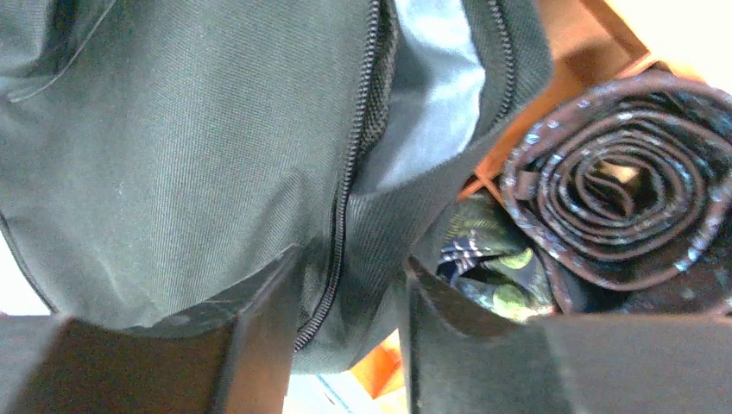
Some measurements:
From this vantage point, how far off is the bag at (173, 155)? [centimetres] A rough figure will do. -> 17 cm.
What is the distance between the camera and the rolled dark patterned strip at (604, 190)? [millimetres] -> 179 mm.
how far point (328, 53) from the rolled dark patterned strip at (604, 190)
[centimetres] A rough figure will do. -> 15 cm.
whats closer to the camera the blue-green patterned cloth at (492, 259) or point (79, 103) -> The blue-green patterned cloth at (492, 259).
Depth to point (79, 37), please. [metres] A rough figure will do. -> 0.19 m.
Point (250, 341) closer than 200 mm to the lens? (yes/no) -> Yes.
